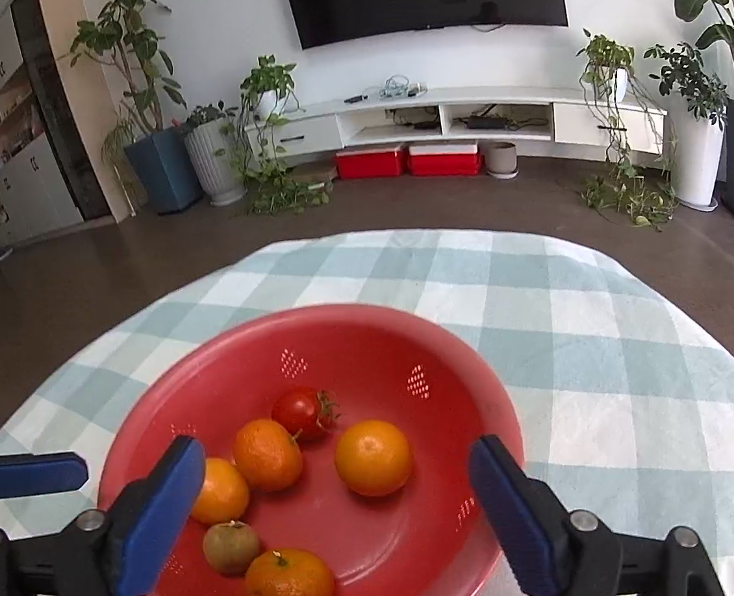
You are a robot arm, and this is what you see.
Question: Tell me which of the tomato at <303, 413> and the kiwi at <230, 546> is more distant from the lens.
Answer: The tomato is further.

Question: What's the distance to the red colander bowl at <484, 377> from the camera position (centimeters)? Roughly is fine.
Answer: It's about 17 centimeters away.

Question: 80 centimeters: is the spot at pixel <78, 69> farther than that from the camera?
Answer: yes

